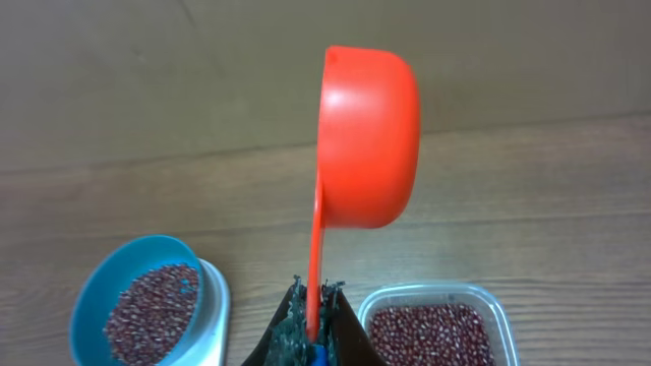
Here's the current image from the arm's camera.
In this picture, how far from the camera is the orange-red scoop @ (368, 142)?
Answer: The depth is 3.6 in.
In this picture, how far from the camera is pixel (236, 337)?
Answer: The depth is 17.7 in.
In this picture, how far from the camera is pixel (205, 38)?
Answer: The depth is 17.0 in.
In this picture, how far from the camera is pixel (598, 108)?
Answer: The depth is 20.3 in.
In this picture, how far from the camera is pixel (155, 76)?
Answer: The depth is 19.1 in.
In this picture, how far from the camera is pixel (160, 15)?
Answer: The depth is 16.0 in.
